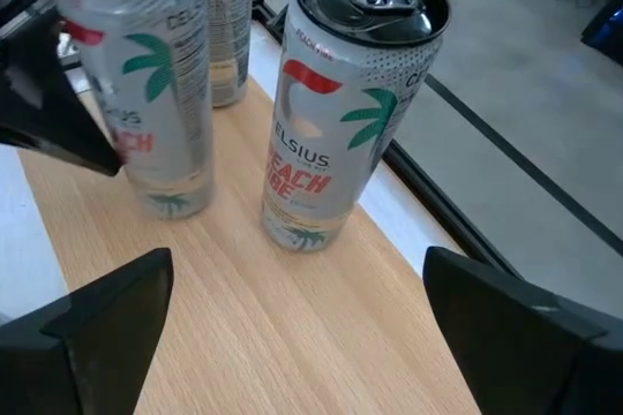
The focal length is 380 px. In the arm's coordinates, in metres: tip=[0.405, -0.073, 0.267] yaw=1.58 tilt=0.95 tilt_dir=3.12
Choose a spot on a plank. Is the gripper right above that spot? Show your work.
Plank: pixel (277, 334)
Going straight down, the gripper lands at: (275, 360)
Offset right in the picture ~ 0.001 m
Offset up in the picture ~ 0.015 m
Picture right, in the arm's axes = (cos(yaw), sin(yaw)) = (cos(1.58), sin(1.58)) = (-0.009, 1.000)
Picture up, in the arm's axes = (-sin(yaw), cos(yaw)) = (-1.000, -0.009)
Move = offset right * picture right + offset up * picture up = 0.001 * (-0.009, 1.000) + 0.015 * (-1.000, -0.009) = (-0.015, 0.001) m
Goal = tip + move = (0.405, -0.073) + (-0.015, 0.001) = (0.390, -0.072) m
Length of the move = sqrt((-0.015)**2 + 0.001**2) = 0.015 m
Lined up (within 0.02 m)? 0.015 < 0.02, so yes
